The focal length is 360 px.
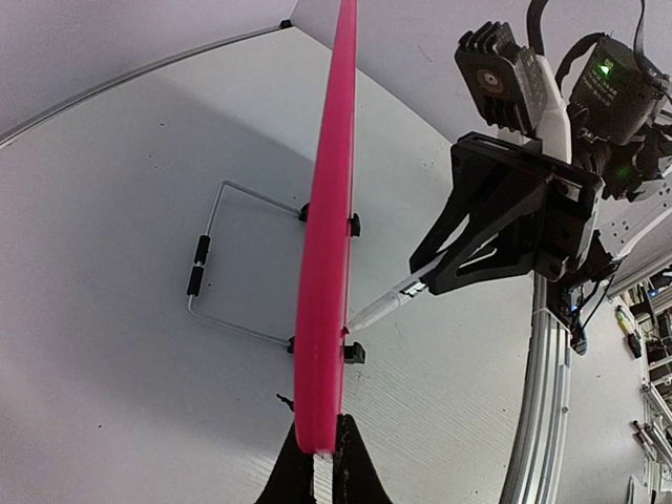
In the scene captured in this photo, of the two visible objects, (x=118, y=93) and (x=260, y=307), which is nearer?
(x=260, y=307)

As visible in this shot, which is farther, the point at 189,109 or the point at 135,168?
the point at 189,109

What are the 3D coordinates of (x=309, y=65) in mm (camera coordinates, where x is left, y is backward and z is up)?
(34, -617, 340)

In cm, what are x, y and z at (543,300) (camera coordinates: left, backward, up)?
(-38.8, -55.8, -9.9)

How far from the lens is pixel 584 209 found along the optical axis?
166 mm

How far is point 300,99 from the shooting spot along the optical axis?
540 millimetres

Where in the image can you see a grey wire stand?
(202,249)

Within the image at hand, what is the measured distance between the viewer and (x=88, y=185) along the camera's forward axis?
0.993 feet

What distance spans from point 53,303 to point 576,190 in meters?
0.383

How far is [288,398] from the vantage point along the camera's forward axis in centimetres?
29.2

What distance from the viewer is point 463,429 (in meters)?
0.354

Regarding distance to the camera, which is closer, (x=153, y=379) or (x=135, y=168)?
(x=153, y=379)

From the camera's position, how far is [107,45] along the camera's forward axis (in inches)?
13.92

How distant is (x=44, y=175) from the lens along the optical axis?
0.924ft

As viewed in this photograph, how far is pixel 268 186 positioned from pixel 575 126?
1.055ft

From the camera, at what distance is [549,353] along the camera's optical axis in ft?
1.596

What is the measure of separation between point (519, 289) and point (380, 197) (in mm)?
297

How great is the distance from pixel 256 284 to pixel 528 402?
1.340ft
